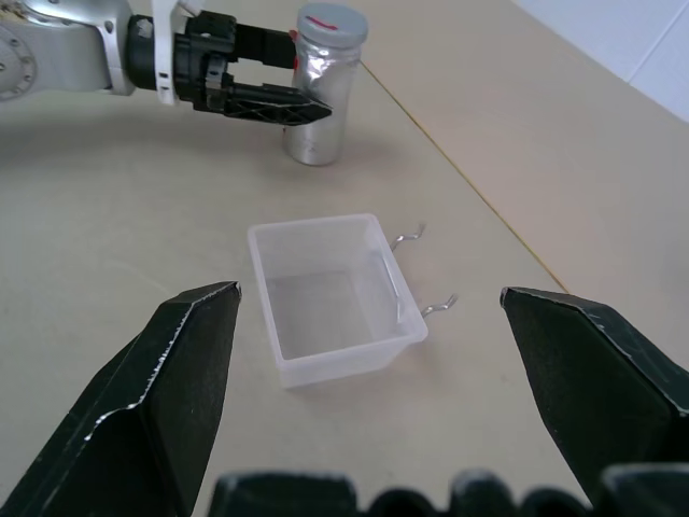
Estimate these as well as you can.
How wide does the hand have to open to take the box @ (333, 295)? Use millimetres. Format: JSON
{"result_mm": 80}
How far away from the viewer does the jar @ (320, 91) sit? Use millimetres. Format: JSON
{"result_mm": 305}
